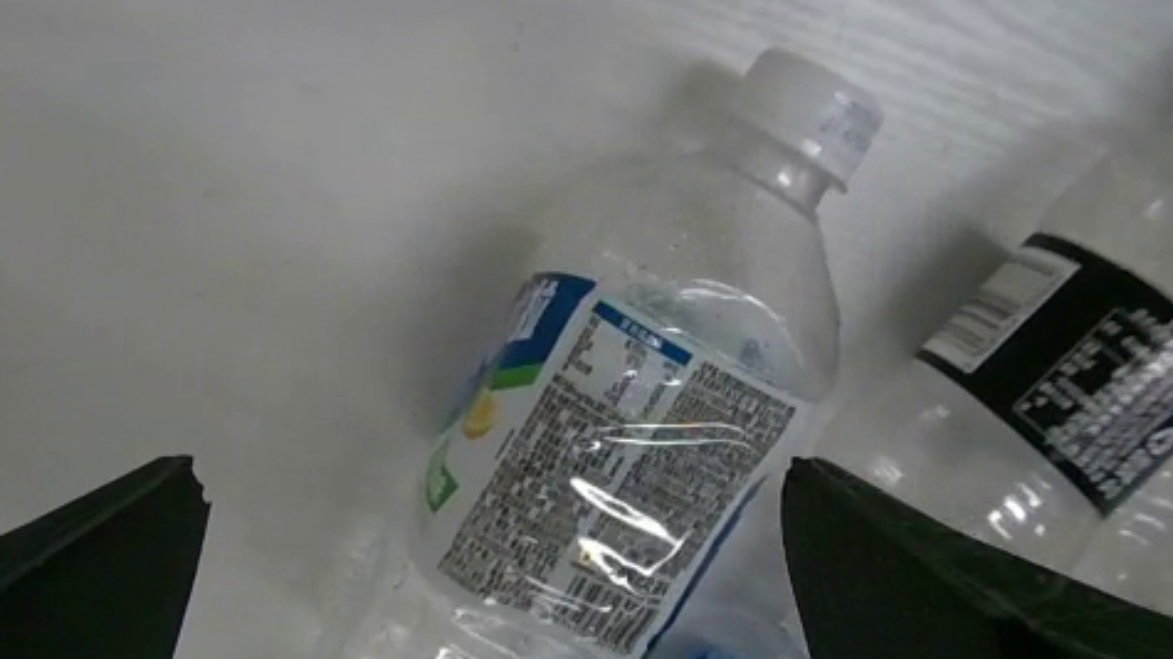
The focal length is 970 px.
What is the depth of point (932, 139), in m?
0.24
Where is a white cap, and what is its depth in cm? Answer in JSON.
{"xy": [791, 97], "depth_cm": 21.0}
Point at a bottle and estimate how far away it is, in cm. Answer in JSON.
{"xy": [658, 371], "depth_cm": 19.3}
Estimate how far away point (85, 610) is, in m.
0.11
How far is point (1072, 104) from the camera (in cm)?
23.9
